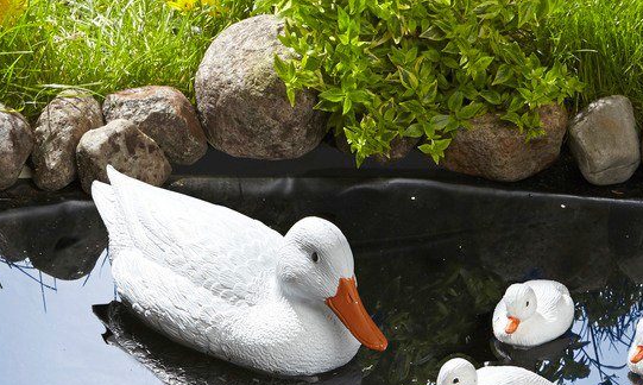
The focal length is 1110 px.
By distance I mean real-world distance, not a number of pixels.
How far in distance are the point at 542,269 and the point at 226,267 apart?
128cm

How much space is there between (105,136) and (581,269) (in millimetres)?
1978

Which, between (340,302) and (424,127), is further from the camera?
(424,127)

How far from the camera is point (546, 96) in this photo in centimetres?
444

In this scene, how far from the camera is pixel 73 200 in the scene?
461cm

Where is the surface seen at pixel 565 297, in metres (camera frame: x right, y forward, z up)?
(0.83, 3.75, -0.36)

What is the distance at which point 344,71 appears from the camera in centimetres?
434

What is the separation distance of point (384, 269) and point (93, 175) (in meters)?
1.30

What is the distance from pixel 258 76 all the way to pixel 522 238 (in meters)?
1.26

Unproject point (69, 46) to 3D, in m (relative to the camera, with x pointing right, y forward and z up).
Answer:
(-1.11, 4.94, 0.64)

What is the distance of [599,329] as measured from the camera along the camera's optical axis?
382 centimetres

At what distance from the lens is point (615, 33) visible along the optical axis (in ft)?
15.4

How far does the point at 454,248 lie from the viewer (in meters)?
4.29

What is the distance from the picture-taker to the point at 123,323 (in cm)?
387

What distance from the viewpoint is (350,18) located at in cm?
432

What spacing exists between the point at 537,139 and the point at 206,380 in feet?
6.13

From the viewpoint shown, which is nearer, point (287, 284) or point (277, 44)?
point (287, 284)

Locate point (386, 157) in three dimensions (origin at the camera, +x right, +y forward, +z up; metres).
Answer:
(0.28, 4.76, 0.15)

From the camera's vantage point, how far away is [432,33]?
440 cm

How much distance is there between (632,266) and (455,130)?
3.03 ft
